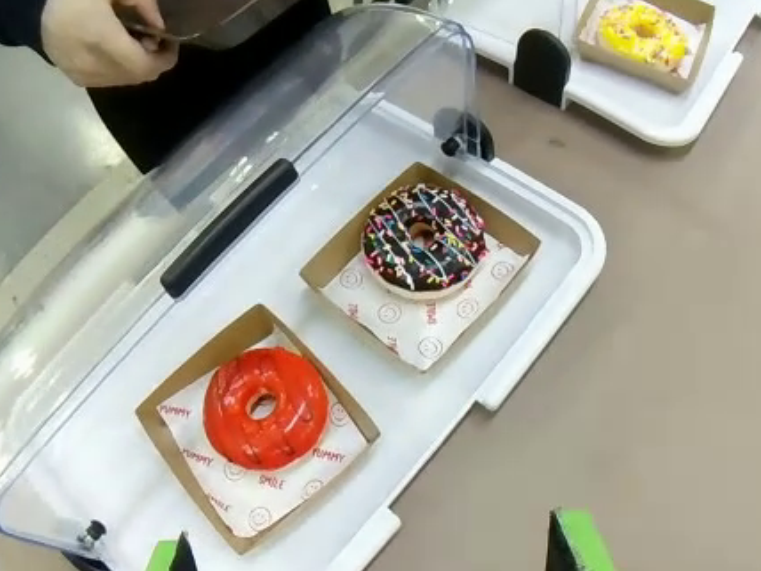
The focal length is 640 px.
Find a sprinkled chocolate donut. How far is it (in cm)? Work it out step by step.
Location: (422, 239)
Opposite edges: (384, 201), (464, 281)
Span in pixels = √((464 − 384)² + (281 − 201)²) = 113 px
Real span ≈ 9.0 cm
Depth = focal length × real span / span in pixels = 640 × 9.0 / 113 = 51.0 cm
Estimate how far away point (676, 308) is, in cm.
47.4
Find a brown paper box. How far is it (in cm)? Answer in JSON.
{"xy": [256, 322], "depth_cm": 48.5}
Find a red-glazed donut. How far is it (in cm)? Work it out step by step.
Location: (272, 440)
Opposite edges: (208, 437), (321, 380)
Span in pixels = √((321 − 208)² + (437 − 380)²) = 127 px
Real span ≈ 9.1 cm
Depth = focal length × real span / span in pixels = 640 × 9.1 / 127 = 45.9 cm
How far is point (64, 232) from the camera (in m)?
1.772
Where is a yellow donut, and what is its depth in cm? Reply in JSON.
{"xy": [635, 31], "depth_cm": 55.5}
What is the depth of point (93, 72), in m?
0.381
